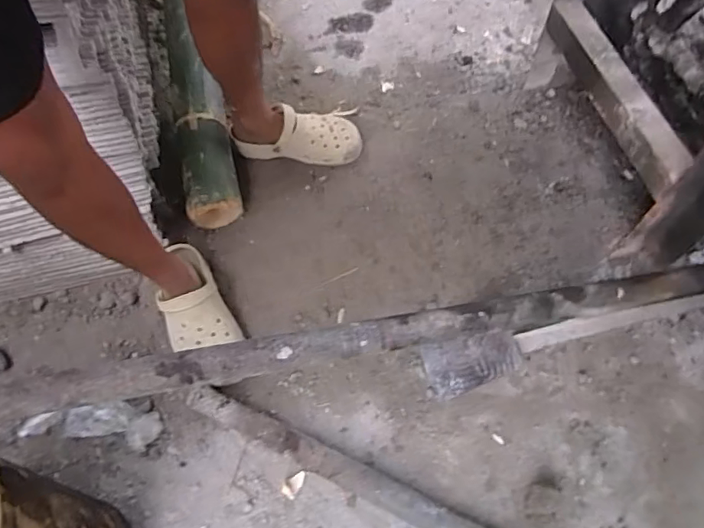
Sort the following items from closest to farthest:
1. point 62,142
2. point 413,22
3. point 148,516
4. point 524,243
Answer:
point 62,142 → point 148,516 → point 524,243 → point 413,22

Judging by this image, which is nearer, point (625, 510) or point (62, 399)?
point (62, 399)

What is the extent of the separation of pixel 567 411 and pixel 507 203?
1.304 feet

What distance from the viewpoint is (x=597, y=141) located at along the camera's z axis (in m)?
1.052

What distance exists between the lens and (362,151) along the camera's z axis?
1058 millimetres

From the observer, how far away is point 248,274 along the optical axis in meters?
0.935

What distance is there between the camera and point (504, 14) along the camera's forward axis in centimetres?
130.1

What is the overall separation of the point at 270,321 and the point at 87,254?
1.088 feet

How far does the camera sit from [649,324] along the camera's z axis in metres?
0.901

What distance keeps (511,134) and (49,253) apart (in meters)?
0.895

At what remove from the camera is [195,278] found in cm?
86.0

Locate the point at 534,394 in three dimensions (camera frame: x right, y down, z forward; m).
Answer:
(0.300, 0.214, 0.847)

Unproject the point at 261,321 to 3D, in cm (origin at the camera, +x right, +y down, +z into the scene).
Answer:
(-15.6, 9.8, 89.2)

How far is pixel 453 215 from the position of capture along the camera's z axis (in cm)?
99.8

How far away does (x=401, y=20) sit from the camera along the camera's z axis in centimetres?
127.6

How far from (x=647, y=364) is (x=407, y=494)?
0.469 metres

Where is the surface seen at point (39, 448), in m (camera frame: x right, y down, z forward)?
(-0.493, 0.290, 0.821)

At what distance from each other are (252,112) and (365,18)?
501 mm

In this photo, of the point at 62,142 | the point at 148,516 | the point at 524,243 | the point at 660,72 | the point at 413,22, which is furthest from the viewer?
the point at 413,22

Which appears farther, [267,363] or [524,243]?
[524,243]

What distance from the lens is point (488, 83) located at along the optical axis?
1169 millimetres

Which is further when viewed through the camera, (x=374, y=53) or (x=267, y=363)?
(x=374, y=53)

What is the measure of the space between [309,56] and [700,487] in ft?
3.712
